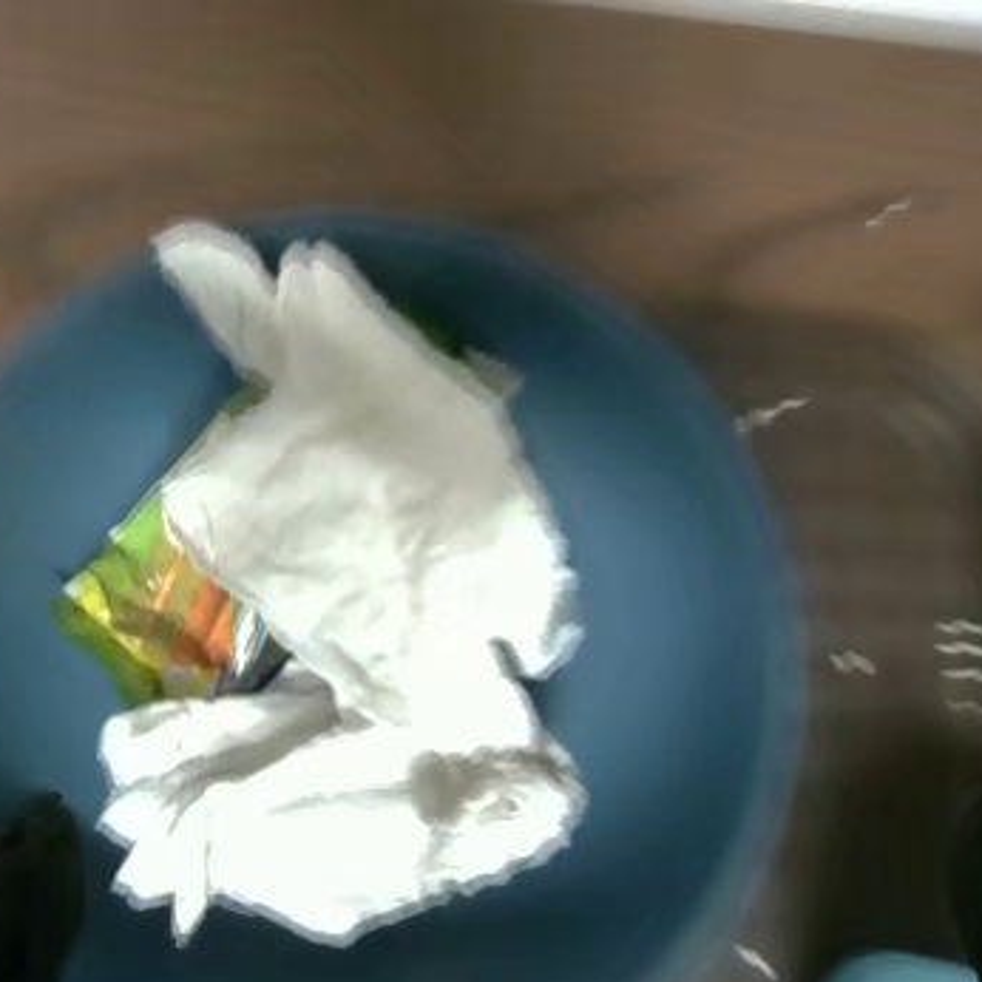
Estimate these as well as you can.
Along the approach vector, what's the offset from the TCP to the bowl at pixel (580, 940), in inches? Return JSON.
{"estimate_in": 3.1}

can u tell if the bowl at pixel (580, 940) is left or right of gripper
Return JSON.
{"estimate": "right"}

